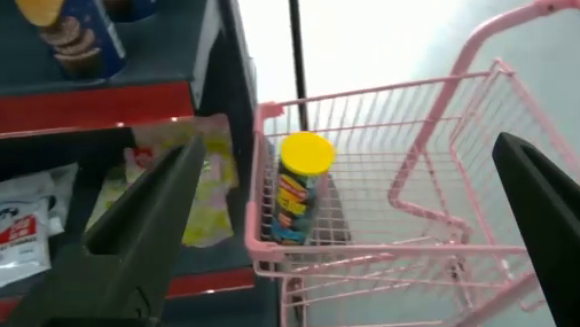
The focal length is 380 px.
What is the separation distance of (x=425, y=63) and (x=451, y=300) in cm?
141.4

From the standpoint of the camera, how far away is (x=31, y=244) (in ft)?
2.440

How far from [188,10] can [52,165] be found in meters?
0.605

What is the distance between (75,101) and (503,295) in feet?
1.856

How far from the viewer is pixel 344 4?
2475 mm

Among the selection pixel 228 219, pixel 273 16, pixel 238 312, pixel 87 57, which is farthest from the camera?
pixel 273 16

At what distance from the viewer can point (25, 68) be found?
0.422 metres

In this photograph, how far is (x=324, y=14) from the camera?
7.890 feet

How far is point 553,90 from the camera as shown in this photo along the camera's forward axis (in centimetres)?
180.9

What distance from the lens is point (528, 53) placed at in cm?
201.1

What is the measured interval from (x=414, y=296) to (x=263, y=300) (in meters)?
0.462

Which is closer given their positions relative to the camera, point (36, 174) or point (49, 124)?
point (49, 124)

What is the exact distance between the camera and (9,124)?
0.397 meters

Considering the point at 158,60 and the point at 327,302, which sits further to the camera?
the point at 327,302

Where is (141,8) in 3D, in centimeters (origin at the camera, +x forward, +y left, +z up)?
(47.7, 18.5, 19.4)

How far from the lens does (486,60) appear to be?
1984 millimetres

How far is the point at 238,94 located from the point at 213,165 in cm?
13.2

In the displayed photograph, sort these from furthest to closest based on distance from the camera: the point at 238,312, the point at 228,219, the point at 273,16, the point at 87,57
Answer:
the point at 273,16 > the point at 238,312 > the point at 228,219 > the point at 87,57

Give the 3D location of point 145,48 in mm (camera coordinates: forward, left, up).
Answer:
(430, 162, 129)

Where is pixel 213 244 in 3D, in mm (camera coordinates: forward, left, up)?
(747, 148, -160)

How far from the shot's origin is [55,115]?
0.395 meters

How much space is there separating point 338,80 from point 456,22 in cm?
97.9

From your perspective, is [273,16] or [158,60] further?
[273,16]
